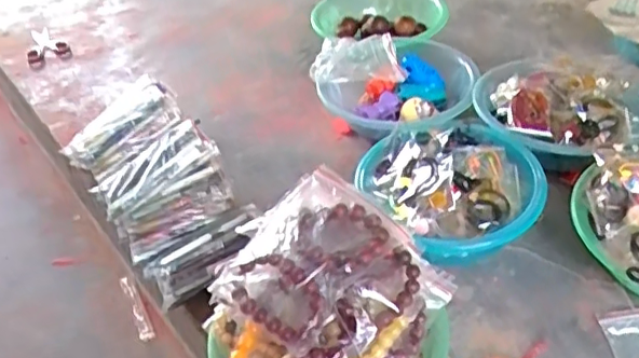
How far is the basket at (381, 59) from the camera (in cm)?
96.4
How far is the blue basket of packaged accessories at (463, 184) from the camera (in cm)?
78.0
